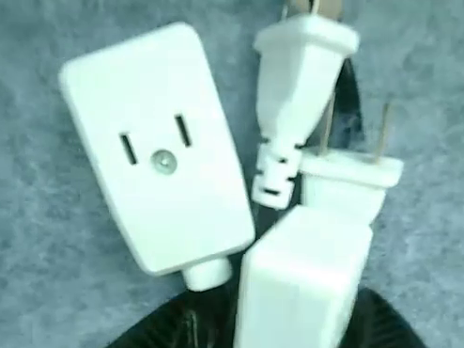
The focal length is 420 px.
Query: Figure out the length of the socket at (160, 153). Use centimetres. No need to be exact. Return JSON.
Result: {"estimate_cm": 6}
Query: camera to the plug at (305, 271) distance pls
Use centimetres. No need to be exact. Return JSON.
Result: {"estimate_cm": 8}
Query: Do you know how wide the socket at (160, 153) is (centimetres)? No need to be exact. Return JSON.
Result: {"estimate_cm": 3}
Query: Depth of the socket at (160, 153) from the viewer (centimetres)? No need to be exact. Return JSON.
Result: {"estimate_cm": 9}
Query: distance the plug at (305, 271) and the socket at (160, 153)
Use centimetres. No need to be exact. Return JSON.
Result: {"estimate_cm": 4}
